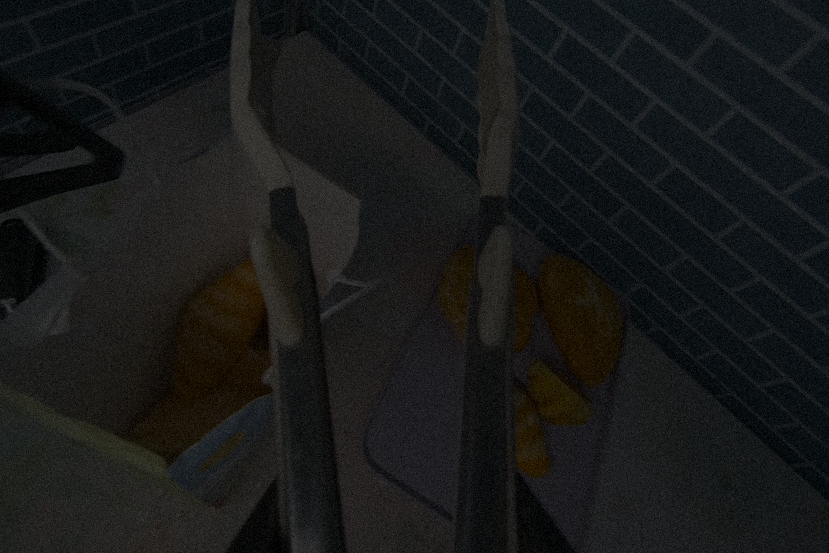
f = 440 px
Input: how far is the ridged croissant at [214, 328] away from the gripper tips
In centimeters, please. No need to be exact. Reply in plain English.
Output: The fingertips are 33 cm from the ridged croissant at [214, 328].
